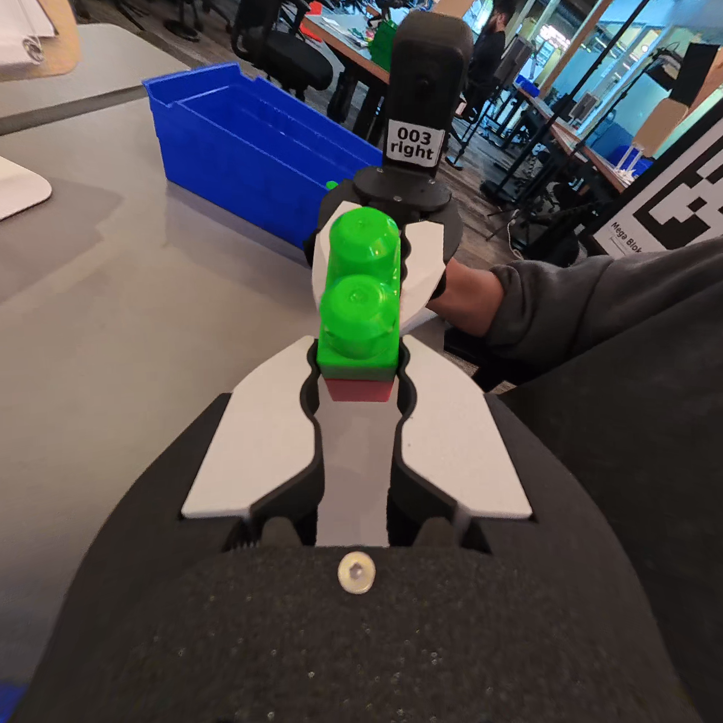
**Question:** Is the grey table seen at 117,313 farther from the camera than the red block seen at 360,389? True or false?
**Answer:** True.

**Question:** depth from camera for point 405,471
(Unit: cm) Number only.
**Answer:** 7.0

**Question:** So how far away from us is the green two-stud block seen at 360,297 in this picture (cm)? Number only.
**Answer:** 10.0

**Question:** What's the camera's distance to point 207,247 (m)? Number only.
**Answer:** 0.368

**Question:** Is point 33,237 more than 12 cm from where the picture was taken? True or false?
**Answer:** True.

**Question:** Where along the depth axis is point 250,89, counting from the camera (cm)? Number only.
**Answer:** 46.9

